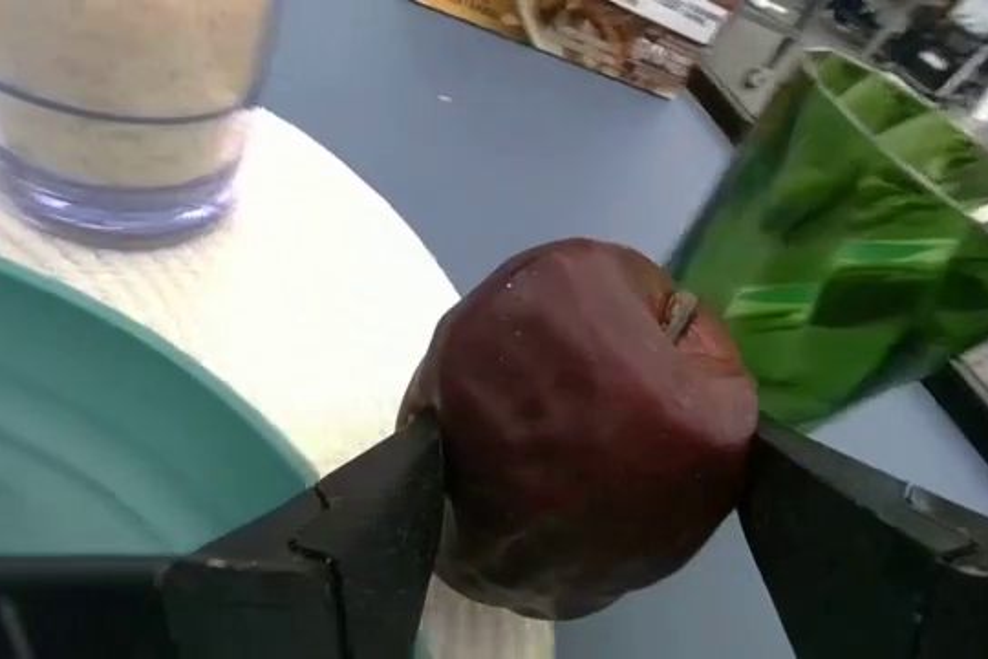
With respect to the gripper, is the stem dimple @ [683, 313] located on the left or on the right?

right

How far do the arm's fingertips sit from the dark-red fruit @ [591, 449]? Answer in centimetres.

2

